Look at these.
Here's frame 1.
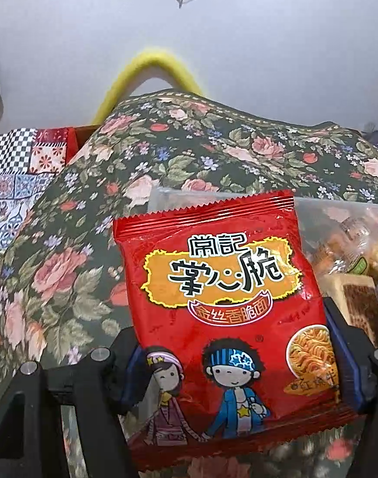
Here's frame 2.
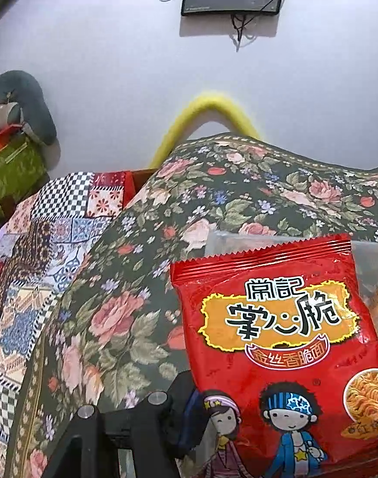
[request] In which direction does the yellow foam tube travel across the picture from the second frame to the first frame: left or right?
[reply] left
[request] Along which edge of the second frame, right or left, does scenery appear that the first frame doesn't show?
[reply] left
